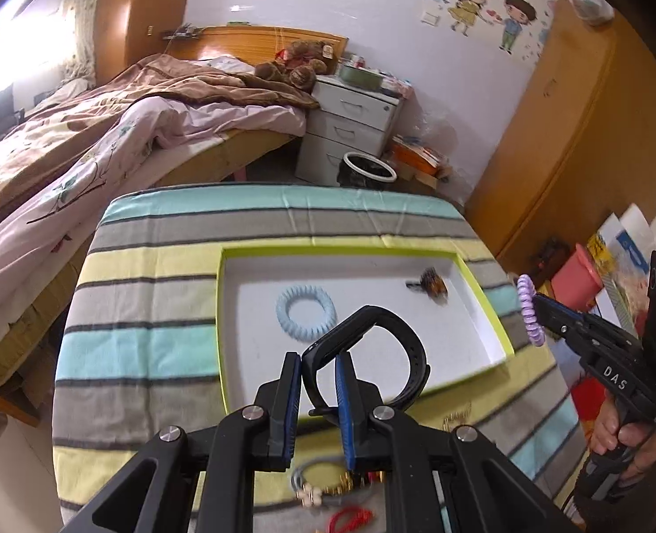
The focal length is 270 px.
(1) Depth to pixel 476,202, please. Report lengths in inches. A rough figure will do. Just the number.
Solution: 55
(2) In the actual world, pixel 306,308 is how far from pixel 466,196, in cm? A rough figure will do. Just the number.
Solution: 171
